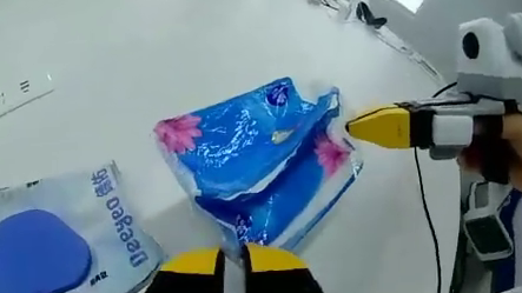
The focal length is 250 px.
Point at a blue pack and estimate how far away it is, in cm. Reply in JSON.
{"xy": [256, 157], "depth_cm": 14.7}
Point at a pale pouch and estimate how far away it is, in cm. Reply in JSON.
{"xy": [118, 240], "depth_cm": 15.9}
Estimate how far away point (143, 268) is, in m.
0.15
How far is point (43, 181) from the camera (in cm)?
16.3
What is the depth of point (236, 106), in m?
0.17
